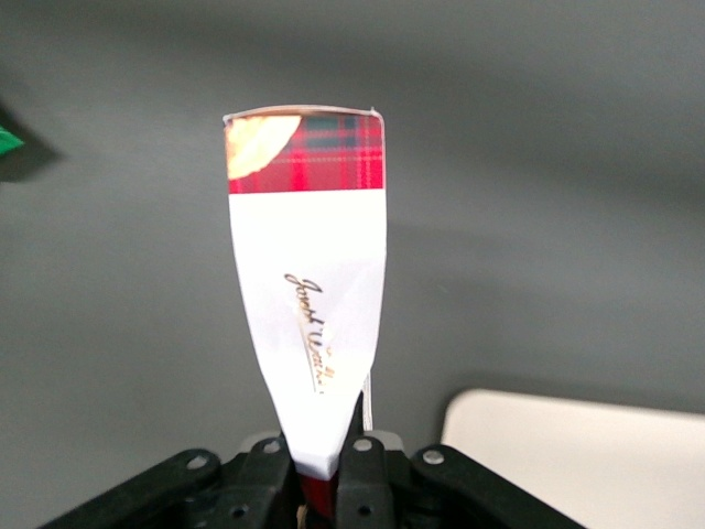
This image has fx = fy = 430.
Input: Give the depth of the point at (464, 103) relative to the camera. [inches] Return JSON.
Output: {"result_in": 15.8}
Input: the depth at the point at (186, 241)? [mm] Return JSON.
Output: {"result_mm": 416}
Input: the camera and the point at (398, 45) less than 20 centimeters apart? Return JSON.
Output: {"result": false}
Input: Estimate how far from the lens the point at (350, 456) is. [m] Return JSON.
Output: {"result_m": 0.111}
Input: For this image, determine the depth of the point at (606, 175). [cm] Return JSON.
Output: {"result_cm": 41.3}
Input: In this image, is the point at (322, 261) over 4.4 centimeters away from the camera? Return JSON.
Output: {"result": true}
